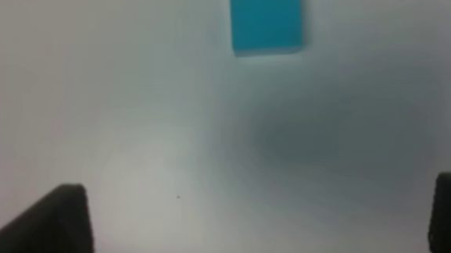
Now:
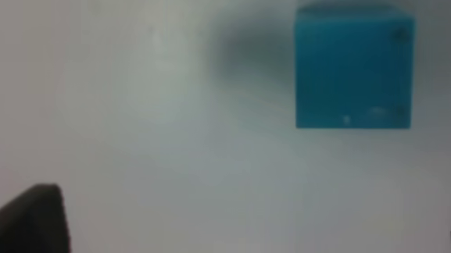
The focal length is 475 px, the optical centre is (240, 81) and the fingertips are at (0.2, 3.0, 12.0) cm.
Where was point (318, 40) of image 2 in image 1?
out of view
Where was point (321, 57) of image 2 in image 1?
[246, 2]
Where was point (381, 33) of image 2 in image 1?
out of view
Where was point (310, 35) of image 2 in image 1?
out of view
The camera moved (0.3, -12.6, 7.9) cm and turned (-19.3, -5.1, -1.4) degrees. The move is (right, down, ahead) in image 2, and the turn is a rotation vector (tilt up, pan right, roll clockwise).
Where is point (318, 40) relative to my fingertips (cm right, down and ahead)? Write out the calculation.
In image 1: out of view, so can't triangulate
Estimated depth ≈ 16.5 cm
Right of the camera = (x - centre x) · depth / focal length = (318 - 240) · 16.5 / 475 = 2.7 cm
Down from the camera = (y - centre y) · depth / focal length = (40 - 81) · 16.5 / 475 = -1.4 cm
From the fingertips = (right, down, depth) - fingertips = (2.7, -1.4, 16.5) - (0.2, 3.0, 12.0) = (2.5, -4.4, 4.5) cm
Between the fingers? no
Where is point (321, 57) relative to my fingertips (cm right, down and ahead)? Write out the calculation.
In image 1: (246, 2)
Lens distortion: small
Without the rotation = (246, 2) rotated by (19.3, 5.1, 1.4) degrees = (297, -180)
Disparity in y = -180 - 57 = -237 px
Pixels from centre = -180 - 81 = -261 px
Depth = (focal length · move down - pixels from centre · move ahead) / disparity = (475 · (-12.6) - (-261) · 7.9) / (-237) = (-5985 - (-2061.9)) / (-237) = -3923.1 / (-237) = 16.6 cm
Right of the camera = (x - centre x) · depth / focal length = (321 - 240) · 16.6 / 475 = 2.8 cm
Down from the camera = (y - centre y) · depth / focal length = (57 - 81) · 16.6 / 475 = -0.8 cm
From the fingertips = (right, down, depth) - fingertips = (2.8, -0.8, 16.6) - (0.2, 3.0, 12.0) = (2.6, -3.8, 4.6) cm
Between the fingers? no
